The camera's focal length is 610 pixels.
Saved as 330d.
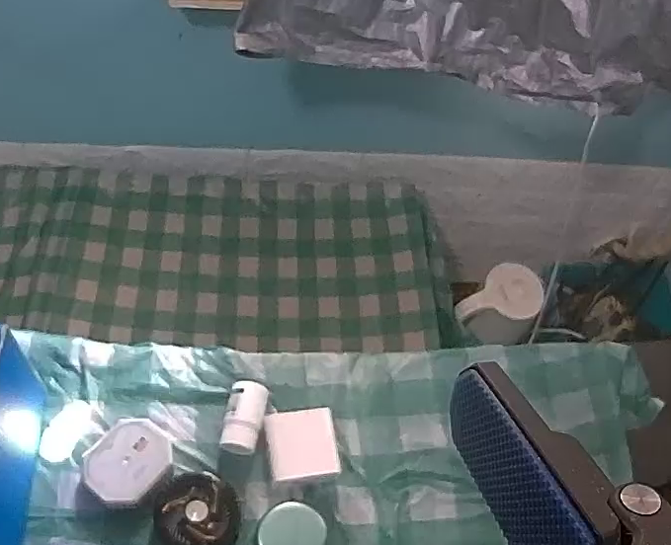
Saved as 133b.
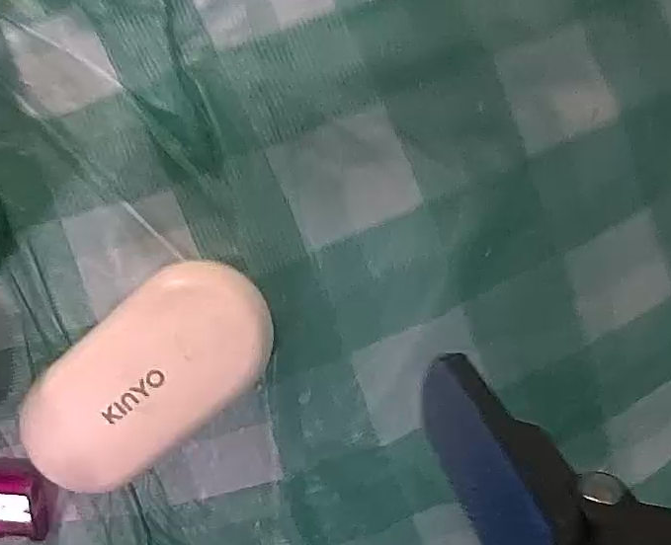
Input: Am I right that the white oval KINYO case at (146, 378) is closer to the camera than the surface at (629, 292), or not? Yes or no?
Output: Yes
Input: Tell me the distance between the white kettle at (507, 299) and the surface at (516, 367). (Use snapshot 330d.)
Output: Approximately 62.1 centimeters
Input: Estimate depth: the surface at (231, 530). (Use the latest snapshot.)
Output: Approximately 17.3 centimeters
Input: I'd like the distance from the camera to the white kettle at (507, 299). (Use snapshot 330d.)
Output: Approximately 109.8 centimeters
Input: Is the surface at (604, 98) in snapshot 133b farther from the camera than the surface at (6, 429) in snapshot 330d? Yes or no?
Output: No
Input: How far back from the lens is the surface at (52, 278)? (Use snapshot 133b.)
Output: Approximately 15.7 centimeters
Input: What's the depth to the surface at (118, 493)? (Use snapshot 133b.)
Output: Approximately 16.8 centimeters
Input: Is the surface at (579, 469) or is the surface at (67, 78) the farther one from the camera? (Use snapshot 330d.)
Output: The surface at (67, 78)
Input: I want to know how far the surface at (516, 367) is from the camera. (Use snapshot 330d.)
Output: Approximately 50.0 centimeters
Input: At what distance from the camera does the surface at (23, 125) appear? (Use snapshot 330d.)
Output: Approximately 89.4 centimeters
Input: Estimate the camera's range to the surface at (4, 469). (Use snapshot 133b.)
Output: Approximately 15.9 centimeters
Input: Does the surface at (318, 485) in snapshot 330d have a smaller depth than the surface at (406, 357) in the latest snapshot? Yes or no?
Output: No
